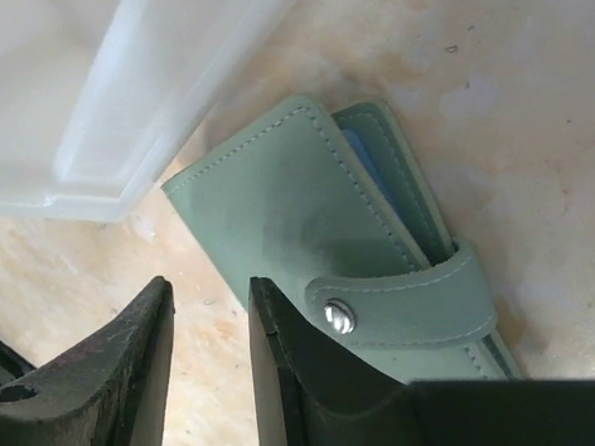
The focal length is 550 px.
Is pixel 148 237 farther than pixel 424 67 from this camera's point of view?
Yes

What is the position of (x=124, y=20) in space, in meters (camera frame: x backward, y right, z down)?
(-0.096, -0.032, -0.037)

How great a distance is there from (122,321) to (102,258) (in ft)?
0.529

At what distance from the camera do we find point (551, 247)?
13.1 cm

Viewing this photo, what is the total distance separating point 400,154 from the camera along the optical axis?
0.130 meters

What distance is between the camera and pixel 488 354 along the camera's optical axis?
0.468 feet

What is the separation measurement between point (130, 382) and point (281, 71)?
9.0 centimetres

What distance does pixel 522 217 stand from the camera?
0.130 meters

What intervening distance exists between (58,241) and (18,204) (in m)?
0.140

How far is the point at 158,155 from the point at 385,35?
0.060 metres

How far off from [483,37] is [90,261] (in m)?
0.216

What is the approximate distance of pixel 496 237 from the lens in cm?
13.7

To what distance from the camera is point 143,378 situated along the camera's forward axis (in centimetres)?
8.8

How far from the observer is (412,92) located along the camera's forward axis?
12.6 cm

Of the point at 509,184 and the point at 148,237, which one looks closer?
the point at 509,184

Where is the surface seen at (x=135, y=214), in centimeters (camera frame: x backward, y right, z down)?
(-21.6, -6.6, -0.3)

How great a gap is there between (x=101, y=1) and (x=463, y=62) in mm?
106

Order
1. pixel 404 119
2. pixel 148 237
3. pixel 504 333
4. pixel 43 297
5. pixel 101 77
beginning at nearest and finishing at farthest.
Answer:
pixel 101 77 → pixel 404 119 → pixel 504 333 → pixel 148 237 → pixel 43 297

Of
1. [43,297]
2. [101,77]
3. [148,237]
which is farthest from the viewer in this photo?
[43,297]

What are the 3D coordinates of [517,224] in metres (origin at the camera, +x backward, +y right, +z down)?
(-0.132, 0.050, 0.000)

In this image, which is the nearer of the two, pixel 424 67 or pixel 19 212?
pixel 424 67

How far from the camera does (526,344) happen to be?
0.151 metres

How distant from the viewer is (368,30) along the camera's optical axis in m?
0.122
